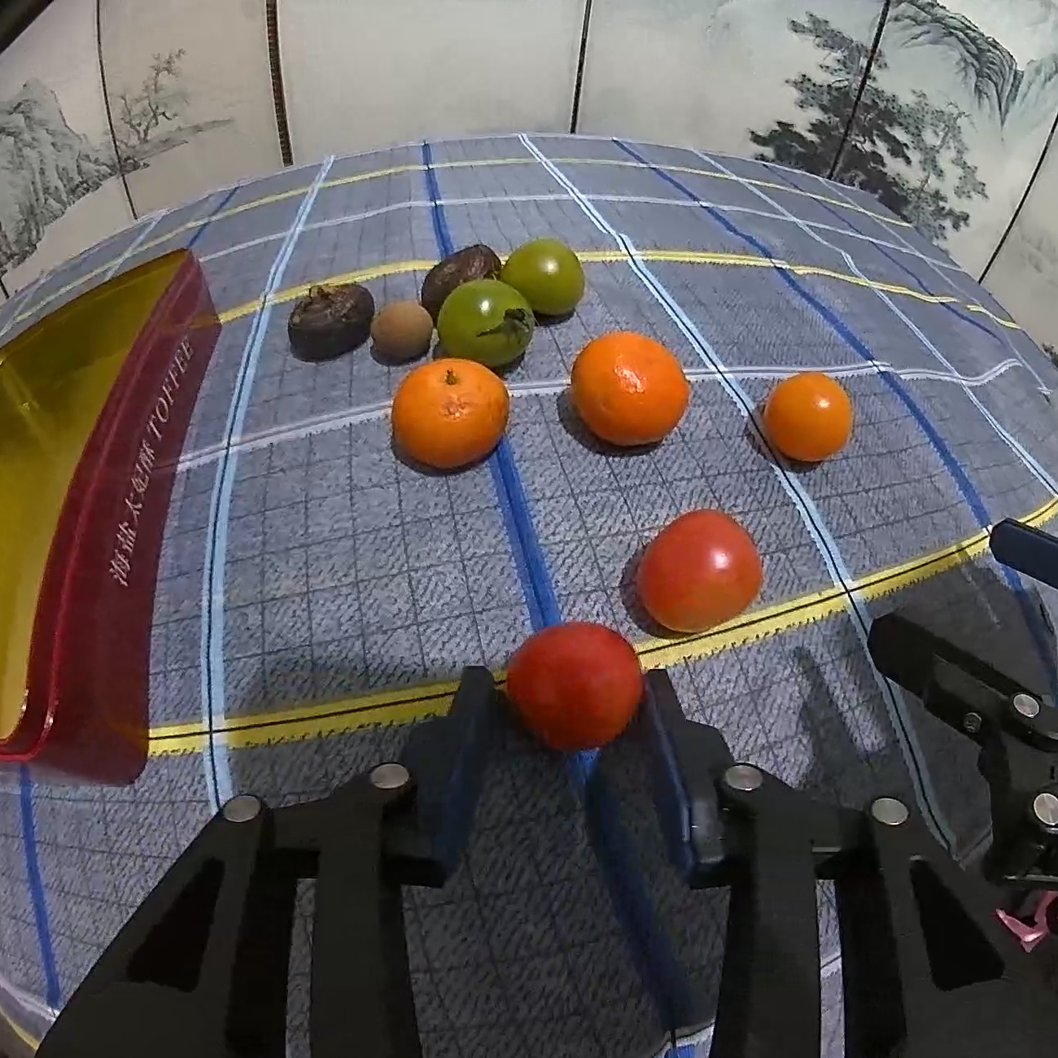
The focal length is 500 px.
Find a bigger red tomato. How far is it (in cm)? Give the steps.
Pixel: (698, 570)
Endpoints: (636, 601), (754, 542)
Apparent size = sqrt((754 - 636)**2 + (601 - 542)**2) = 132 px
Real size ~ 3.5 cm
Distance from the camera = focal length * real size / apparent size = 500 * 3.5 / 132 = 13.3 cm
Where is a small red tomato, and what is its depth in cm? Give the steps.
Pixel: (574, 684)
Endpoints: (522, 721), (633, 648)
Apparent size = sqrt((633 - 522)**2 + (721 - 648)**2) = 133 px
Real size ~ 3.0 cm
Distance from the camera = focal length * real size / apparent size = 500 * 3.0 / 133 = 11.3 cm
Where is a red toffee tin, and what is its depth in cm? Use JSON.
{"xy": [147, 505], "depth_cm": 13.0}
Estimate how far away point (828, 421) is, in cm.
15.8
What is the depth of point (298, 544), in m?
0.143
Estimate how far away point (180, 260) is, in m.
0.153
